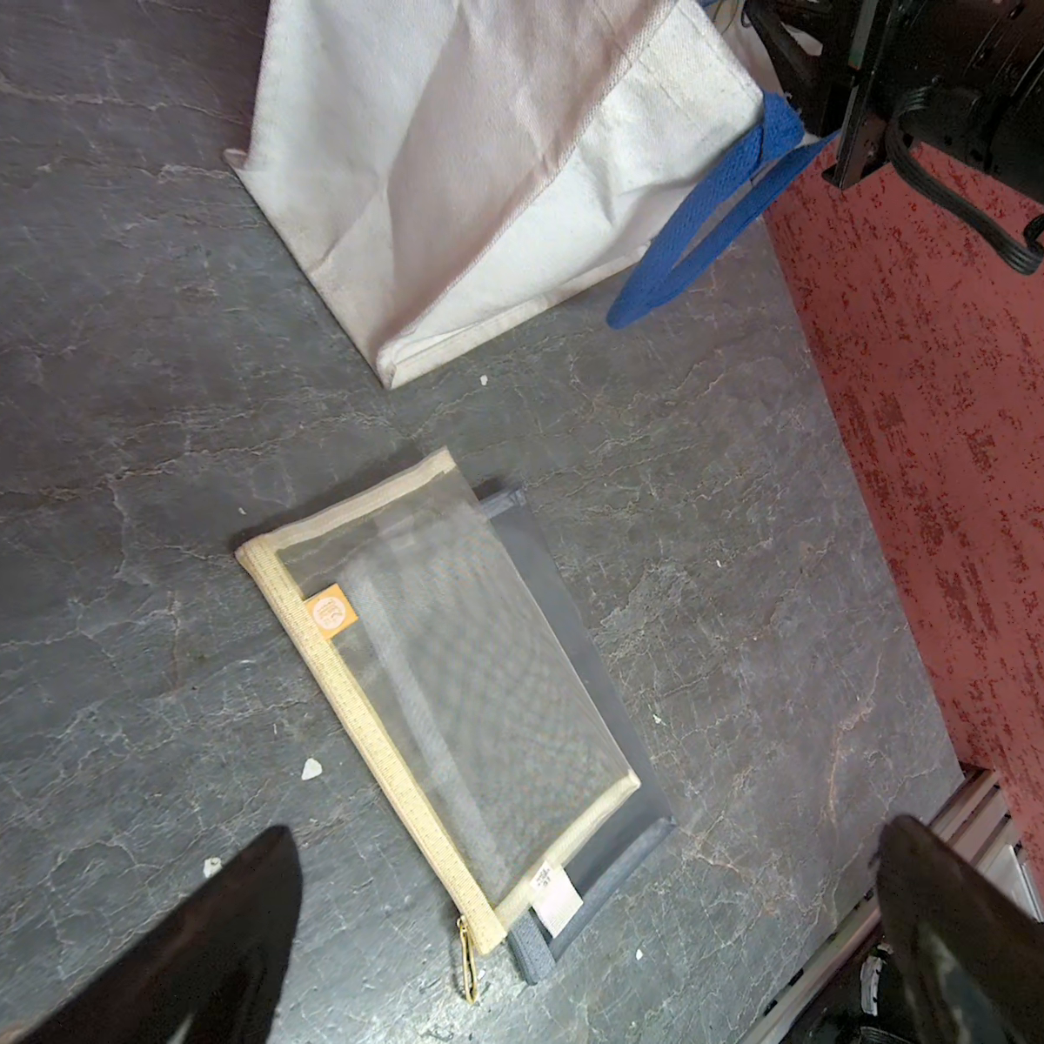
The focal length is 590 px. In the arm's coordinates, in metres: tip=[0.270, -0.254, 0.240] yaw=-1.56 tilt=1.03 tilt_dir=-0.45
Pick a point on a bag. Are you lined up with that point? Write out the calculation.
Bag: pixel (485, 143)
Spot straight below the gripper: (294, 814)
Offset right in the picture ≈ 0.003 m
Offset up in the picture ≈ 0.250 m
Picture right, in the arm's axes = (cos(yaw), sin(yaw)) = (cos(-1.56), sin(-1.56)) = (0.011, -1.000)
Picture up, in the arm's axes = (-sin(yaw), cos(yaw)) = (1.000, 0.011)
Move = offset right · picture right + offset up · picture up = 0.003 · (0.011, -1.000) + 0.250 · (1.000, 0.011) = (0.250, 0.000) m
New position = tip + move = (0.270, -0.254) + (0.250, 0.000) = (0.520, -0.254) m
Length of the move = √(0.250² + 0.000²) = 0.250 m
Lined up (within 0.02 m)? 0.250 ≥ 0.02, so no
